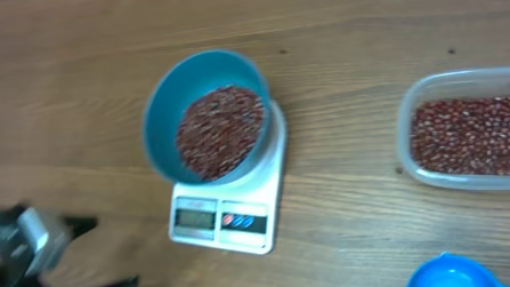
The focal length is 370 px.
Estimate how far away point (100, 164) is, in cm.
60.9
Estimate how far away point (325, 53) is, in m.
0.506
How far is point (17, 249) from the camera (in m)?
0.307
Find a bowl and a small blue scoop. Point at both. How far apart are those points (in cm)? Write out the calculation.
Bowl: pixel (487, 82), depth ≈ 36.9 cm
Small blue scoop: pixel (450, 281), depth ≈ 38.6 cm
Difference in the image plane ≈ 20.6 cm
Depth difference = 38.6 - 36.9 = 1.7 cm
Straight-line distance = √(difference in the image plane² + depth difference²) = √(20.6² + 1.7²) = 20.7 cm
